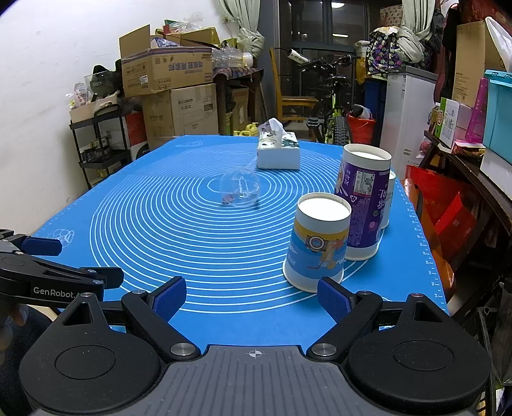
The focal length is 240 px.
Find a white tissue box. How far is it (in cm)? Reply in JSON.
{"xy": [272, 156], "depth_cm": 49.3}
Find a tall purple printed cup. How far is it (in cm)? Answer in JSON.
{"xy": [363, 175], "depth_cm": 23.0}
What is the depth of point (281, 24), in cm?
192.8
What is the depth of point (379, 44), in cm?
143.4
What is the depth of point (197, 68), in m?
1.113
